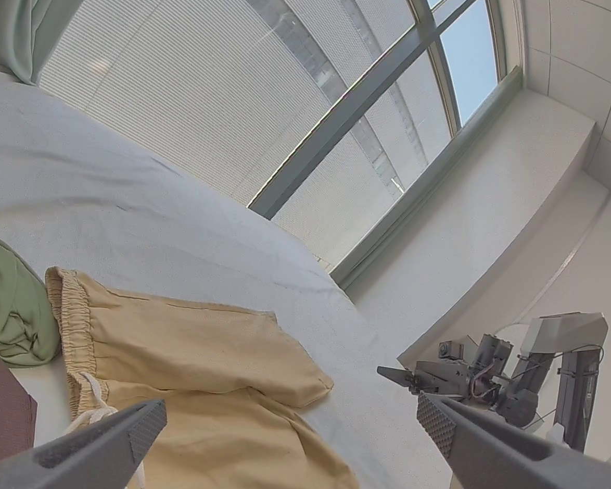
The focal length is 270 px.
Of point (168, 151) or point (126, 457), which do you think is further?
point (168, 151)

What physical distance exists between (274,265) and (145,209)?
49.9 cm

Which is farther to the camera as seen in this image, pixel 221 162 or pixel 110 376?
pixel 221 162

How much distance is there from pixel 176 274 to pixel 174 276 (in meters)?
0.013

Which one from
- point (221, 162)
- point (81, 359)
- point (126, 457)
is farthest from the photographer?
point (221, 162)

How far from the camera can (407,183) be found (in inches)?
85.29

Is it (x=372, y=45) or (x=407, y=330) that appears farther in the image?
(x=407, y=330)

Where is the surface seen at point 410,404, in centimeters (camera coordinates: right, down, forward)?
(38.0, 55.6, 82.3)

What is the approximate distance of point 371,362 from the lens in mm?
881

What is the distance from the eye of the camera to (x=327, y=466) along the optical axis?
332mm

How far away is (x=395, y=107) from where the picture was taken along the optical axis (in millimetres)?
1638

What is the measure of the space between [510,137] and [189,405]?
267.1cm

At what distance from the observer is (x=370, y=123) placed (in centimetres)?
160.8

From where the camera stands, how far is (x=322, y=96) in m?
1.402

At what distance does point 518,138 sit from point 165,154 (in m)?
2.542

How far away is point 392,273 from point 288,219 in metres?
0.977

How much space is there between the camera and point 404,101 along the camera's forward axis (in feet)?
5.418

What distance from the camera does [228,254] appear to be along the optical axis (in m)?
0.739

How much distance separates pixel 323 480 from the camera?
12.18 inches

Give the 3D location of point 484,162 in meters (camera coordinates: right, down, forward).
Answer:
(1.452, -0.684, 1.935)

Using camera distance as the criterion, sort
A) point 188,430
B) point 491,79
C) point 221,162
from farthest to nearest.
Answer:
point 491,79, point 221,162, point 188,430

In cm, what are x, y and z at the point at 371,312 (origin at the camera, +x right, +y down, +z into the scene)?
(53.8, 54.7, 211.4)

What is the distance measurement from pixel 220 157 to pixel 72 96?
0.728m
